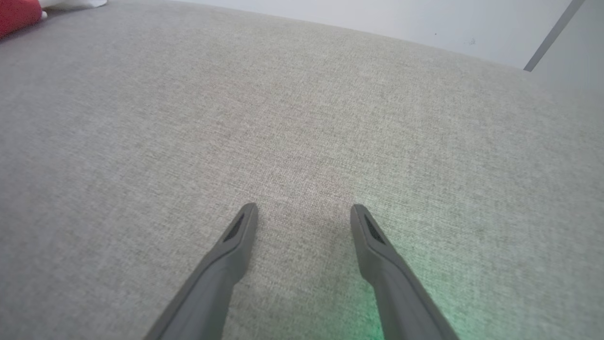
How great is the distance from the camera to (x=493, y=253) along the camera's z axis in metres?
0.10

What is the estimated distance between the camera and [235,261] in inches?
3.10

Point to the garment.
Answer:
(14, 11)

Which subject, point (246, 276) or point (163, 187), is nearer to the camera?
point (246, 276)

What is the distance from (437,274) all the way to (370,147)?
2.74 inches

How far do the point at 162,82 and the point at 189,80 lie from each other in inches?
0.76

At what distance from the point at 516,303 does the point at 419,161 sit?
7.3 centimetres

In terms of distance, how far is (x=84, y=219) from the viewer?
0.11 m

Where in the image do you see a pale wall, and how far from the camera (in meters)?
(378, 16), 0.424 meters

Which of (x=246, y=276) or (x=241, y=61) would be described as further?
(x=241, y=61)

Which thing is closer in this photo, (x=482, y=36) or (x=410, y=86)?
(x=410, y=86)

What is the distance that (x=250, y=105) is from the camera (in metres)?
0.16

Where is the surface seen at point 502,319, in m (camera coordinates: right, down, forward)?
(0.076, 0.056, 0.086)

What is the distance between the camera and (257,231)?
0.10m

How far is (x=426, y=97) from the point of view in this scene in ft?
0.55

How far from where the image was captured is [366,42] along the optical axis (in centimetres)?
23.4

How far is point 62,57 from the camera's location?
19.7 cm

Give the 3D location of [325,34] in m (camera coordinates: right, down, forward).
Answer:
(0.024, -0.140, 0.242)

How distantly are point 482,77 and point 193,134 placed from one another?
233mm
